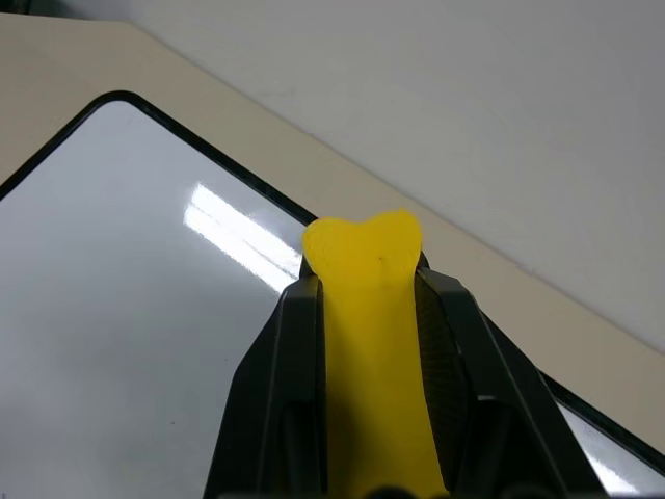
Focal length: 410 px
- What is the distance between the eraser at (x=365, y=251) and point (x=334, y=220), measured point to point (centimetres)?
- 1.1 cm
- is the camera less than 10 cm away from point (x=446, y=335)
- yes
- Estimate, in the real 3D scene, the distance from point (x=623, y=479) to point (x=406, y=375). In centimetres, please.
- 7.3 cm
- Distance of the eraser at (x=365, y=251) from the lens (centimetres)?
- 10.3 cm
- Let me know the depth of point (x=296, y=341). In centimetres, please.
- 6.9 cm
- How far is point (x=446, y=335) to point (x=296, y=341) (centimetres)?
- 2.6 cm
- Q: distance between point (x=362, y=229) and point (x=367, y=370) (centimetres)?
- 3.5 cm
